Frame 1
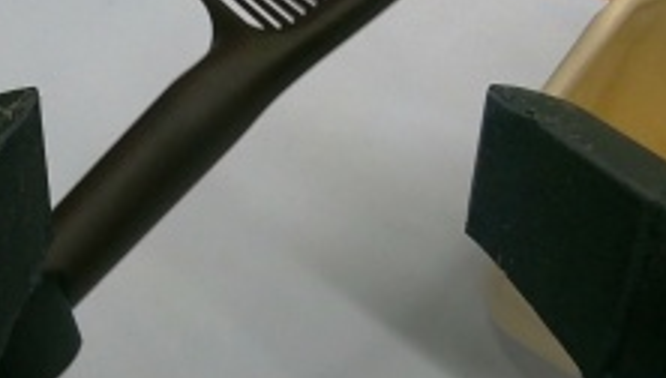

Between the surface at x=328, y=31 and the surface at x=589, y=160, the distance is 56 mm.
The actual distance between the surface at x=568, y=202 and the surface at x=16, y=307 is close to 74 mm.
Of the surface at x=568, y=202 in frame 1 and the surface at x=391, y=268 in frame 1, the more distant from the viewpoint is the surface at x=391, y=268 in frame 1.
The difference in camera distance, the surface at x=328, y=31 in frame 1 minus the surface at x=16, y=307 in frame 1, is 41 mm.
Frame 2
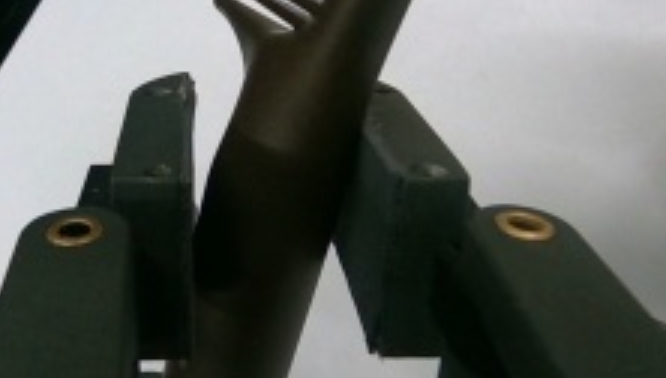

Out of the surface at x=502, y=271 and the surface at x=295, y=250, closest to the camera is the surface at x=502, y=271.
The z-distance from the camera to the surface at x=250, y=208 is 90 mm.
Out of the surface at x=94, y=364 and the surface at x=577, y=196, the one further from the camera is the surface at x=577, y=196.
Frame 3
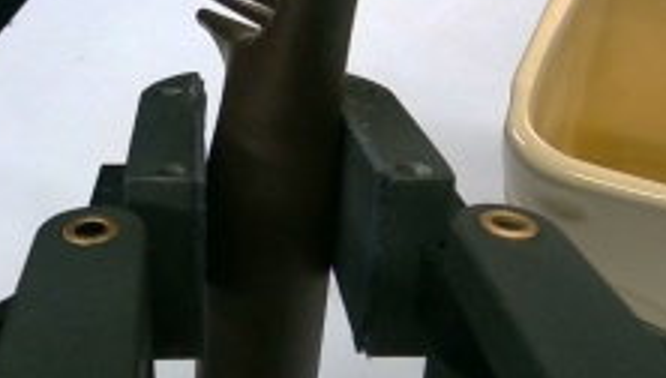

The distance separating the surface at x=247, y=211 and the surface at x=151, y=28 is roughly 294 mm.
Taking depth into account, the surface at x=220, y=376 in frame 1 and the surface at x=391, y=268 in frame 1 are 80 mm apart.
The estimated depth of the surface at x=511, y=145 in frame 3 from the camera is 149 mm.
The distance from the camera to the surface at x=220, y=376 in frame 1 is 256 mm.
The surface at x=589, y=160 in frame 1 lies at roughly 87 mm from the camera.
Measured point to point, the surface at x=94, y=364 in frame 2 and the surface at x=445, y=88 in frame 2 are 227 mm apart.
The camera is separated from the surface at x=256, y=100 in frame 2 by 89 mm.
